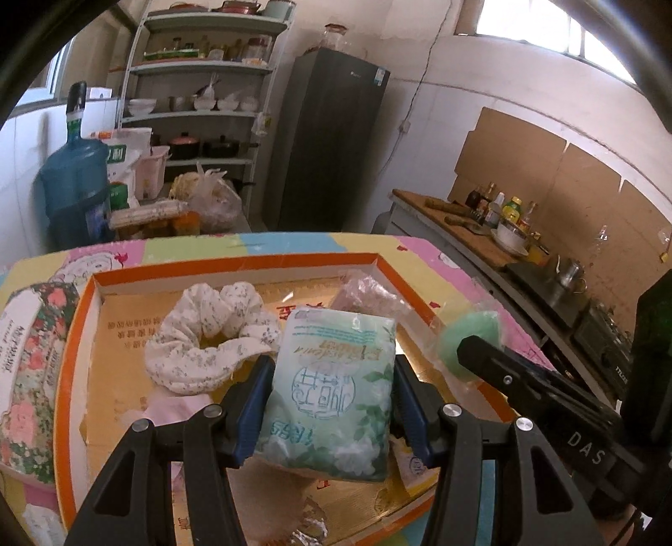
How far is it from the dark refrigerator seen at (331, 139) over to pixel (375, 463)?

70.5 in.

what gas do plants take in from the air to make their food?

plants take in carbon dioxide for photosynthesis.

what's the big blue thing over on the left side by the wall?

it's a large blue water jug with a dark pump on top.

I need to know: is pixel (417, 145) nearer the camera than pixel (298, 430) is?

No.

Which is closer to the camera if you compare the dark refrigerator seen at (331, 139) and the wooden counter seen at (474, 240)?

The wooden counter.

Figure out whether pixel (313, 507) or pixel (460, 306) is nearer the camera.

Pixel (313, 507).

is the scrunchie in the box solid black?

no, it's whitish with a print

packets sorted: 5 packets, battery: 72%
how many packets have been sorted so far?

5 packets have been sorted.

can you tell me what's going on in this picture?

a black gripper is holding a small green and white plastic packet over an orange-edged box on a colorful tablecloth, with a kitchen in the background.

